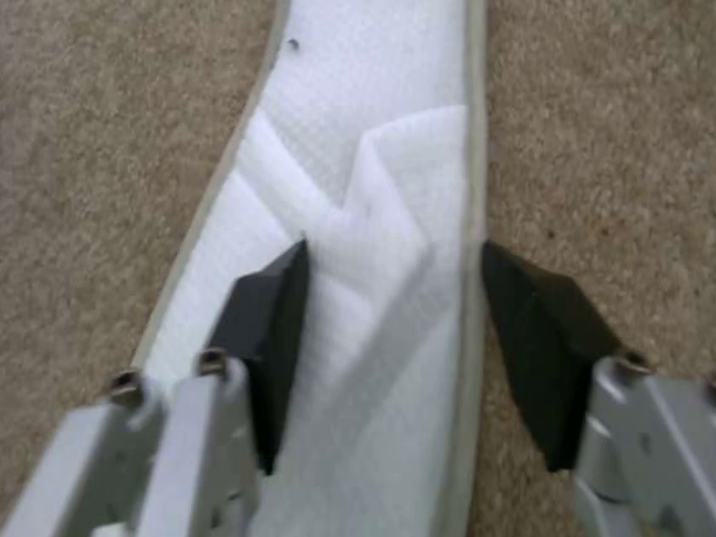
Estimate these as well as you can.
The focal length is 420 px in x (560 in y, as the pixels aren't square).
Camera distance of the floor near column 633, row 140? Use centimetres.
Approximately 13.1 centimeters
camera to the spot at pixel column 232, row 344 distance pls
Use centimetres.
Approximately 8.4 centimeters
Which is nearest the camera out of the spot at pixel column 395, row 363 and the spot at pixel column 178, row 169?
The spot at pixel column 395, row 363
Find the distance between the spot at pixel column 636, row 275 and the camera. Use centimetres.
Approximately 11.9 centimeters
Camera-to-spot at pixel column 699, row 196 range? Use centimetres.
Approximately 12.2 centimeters
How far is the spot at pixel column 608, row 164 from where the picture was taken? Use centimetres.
Approximately 13.1 centimeters
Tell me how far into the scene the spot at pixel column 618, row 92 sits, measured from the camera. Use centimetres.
Approximately 13.8 centimeters
